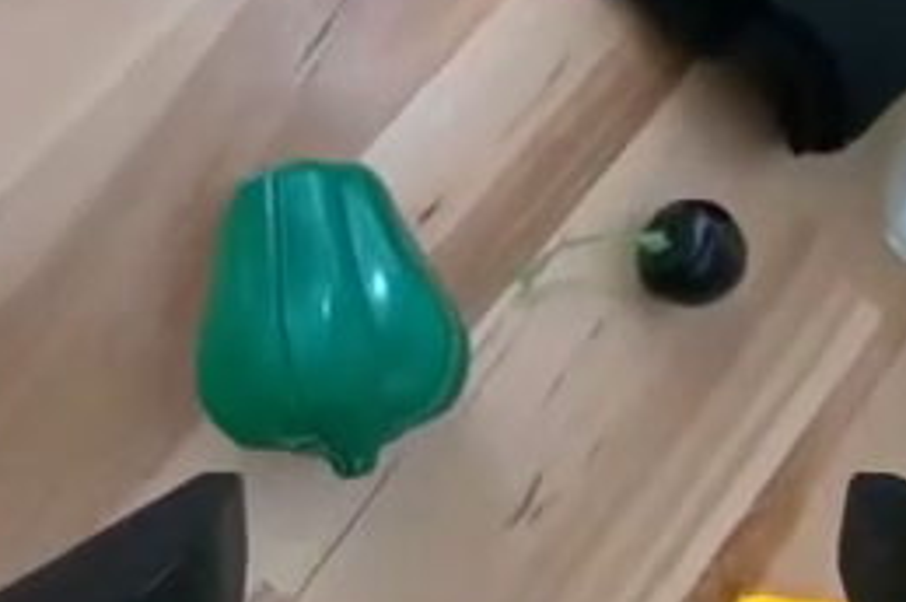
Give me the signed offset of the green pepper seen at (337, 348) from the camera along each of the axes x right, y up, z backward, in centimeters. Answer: -2.2, -0.2, -19.8
